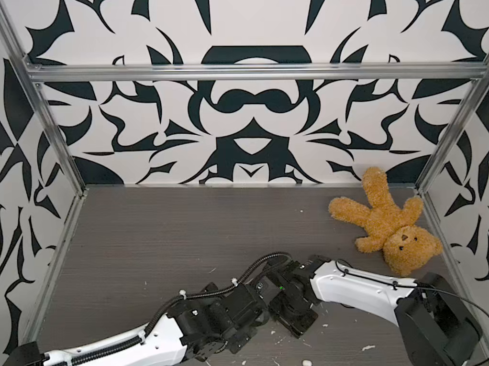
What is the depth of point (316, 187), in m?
1.285
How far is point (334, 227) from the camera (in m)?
1.125
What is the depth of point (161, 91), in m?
1.018
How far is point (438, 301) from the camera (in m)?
0.538
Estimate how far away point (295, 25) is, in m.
0.882
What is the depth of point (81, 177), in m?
1.250
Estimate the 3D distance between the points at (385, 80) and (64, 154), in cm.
98.2
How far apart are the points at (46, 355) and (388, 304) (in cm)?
46.4
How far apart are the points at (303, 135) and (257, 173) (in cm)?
20.5
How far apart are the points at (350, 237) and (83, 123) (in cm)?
87.5
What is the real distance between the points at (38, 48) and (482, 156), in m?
1.199
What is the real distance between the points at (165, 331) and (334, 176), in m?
0.924
